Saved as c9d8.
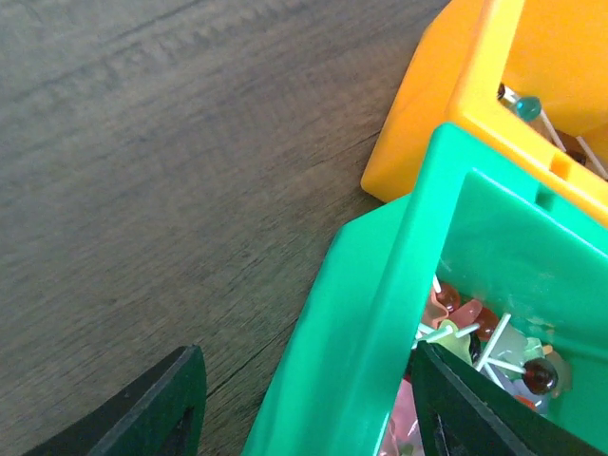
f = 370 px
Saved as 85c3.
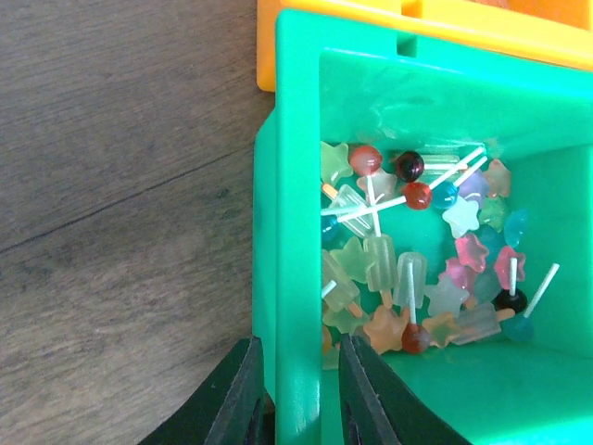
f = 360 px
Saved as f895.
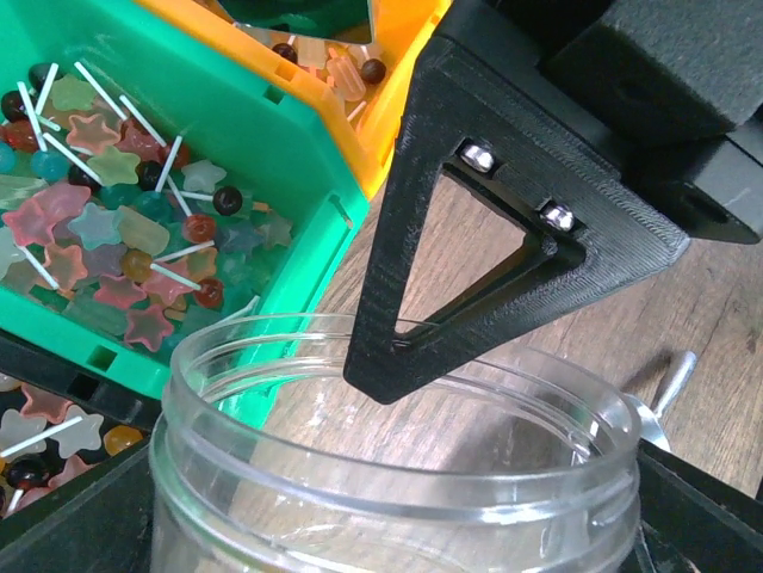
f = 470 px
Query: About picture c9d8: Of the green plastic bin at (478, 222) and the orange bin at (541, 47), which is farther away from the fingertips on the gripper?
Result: the orange bin
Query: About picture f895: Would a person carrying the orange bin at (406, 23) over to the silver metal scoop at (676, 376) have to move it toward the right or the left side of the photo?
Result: right
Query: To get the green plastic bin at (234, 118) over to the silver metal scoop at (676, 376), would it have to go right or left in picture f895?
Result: right
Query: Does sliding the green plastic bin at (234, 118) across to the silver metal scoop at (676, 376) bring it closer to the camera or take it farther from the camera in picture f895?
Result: farther
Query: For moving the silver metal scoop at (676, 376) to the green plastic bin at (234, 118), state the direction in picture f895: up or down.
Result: up
